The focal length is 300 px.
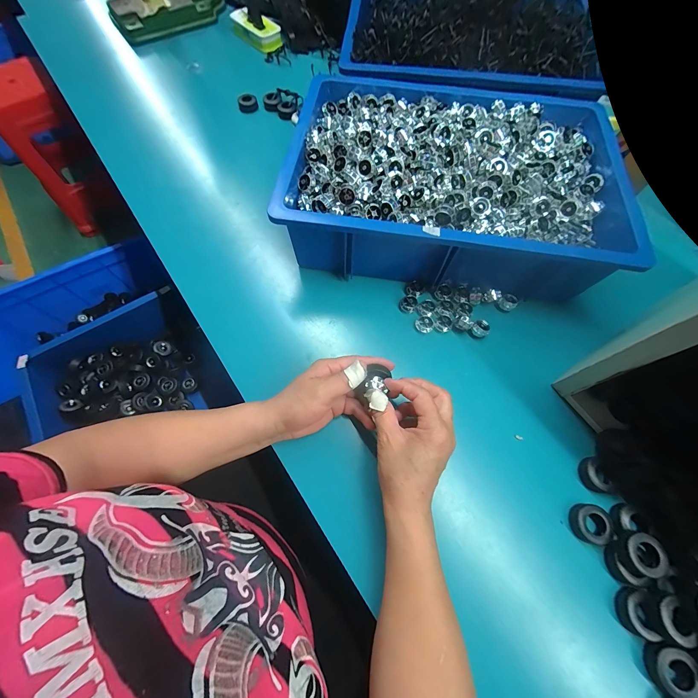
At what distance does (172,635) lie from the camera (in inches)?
7.22

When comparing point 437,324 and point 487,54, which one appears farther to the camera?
point 487,54

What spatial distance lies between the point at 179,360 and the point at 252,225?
35.8cm

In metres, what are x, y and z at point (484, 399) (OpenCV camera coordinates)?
(0.175, 0.065, 0.385)

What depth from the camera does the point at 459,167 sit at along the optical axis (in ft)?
1.341

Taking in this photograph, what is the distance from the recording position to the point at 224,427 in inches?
12.15

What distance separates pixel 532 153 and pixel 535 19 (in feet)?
1.125

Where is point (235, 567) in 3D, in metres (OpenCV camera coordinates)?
(-0.100, 0.192, 0.263)

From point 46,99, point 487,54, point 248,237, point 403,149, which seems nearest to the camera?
point 403,149

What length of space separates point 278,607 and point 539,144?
0.659 metres

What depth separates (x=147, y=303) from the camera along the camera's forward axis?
24.22 inches

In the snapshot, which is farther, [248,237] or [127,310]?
[127,310]

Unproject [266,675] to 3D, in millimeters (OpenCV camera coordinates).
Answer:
(-54, 216, 198)

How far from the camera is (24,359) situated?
575mm

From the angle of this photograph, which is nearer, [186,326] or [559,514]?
[559,514]

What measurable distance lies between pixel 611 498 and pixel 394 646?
294 millimetres

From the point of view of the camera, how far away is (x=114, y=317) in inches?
23.67

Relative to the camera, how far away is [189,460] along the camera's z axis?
30.7 centimetres

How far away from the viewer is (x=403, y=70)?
0.496m

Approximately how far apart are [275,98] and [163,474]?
0.738m

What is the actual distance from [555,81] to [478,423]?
0.587 meters

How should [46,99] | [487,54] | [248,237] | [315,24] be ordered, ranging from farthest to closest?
[46,99]
[315,24]
[487,54]
[248,237]

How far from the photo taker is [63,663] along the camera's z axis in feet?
0.469
